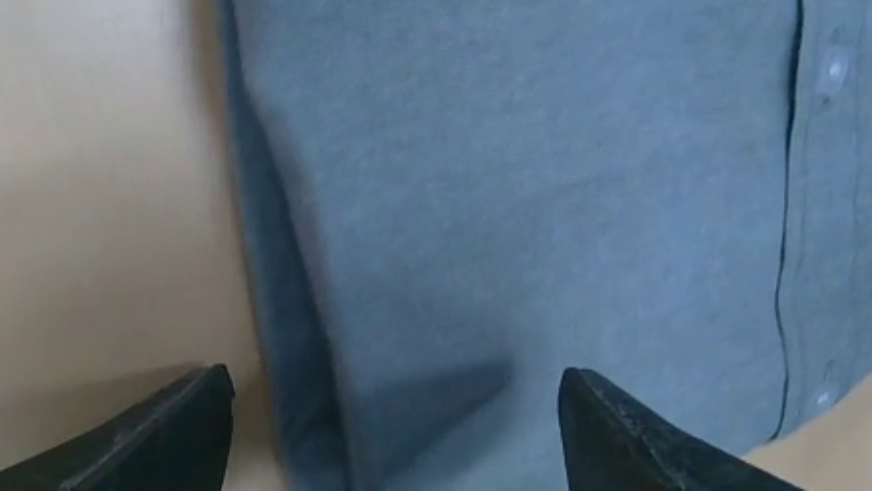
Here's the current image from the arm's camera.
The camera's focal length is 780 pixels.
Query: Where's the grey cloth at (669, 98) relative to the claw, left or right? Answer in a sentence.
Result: That's right.
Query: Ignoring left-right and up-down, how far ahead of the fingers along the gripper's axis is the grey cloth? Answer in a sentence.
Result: The grey cloth is 5.8 centimeters ahead.
